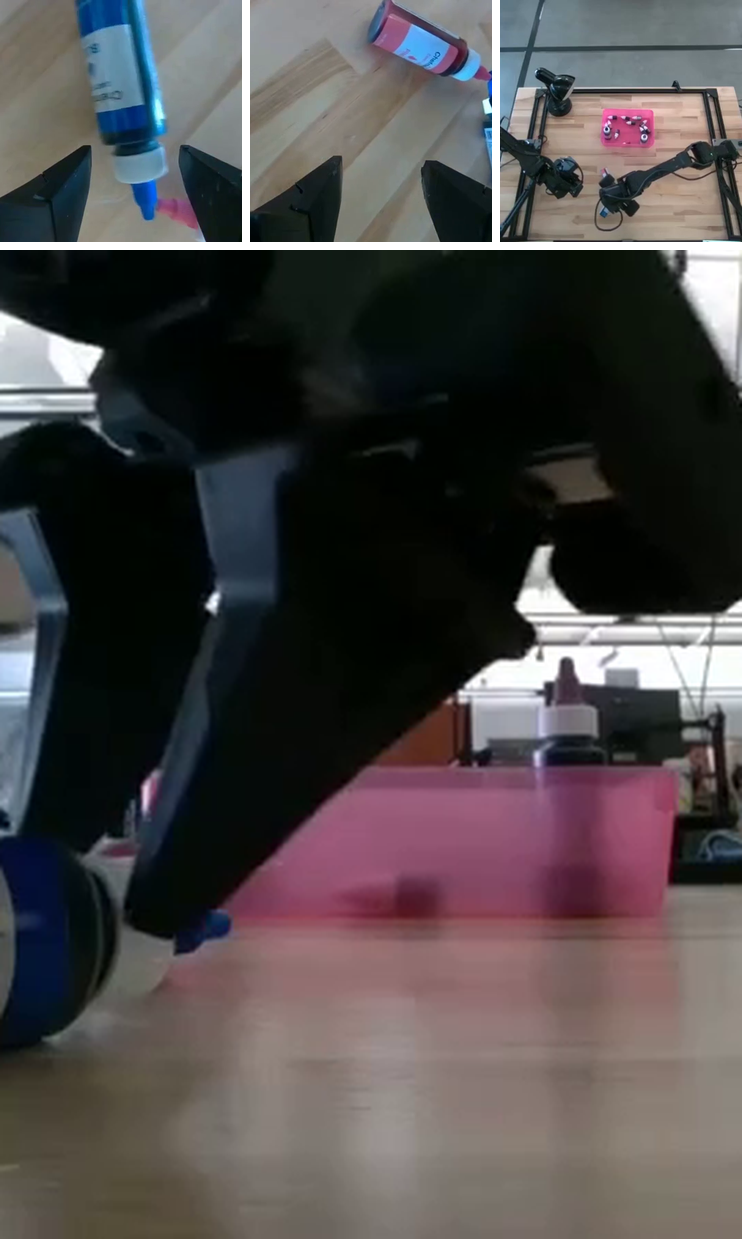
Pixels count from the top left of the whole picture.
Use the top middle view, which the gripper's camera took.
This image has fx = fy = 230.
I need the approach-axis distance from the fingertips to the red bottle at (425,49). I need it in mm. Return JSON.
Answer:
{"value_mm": 91}
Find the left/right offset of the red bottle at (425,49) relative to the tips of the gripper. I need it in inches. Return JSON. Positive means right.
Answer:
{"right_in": 1.5}
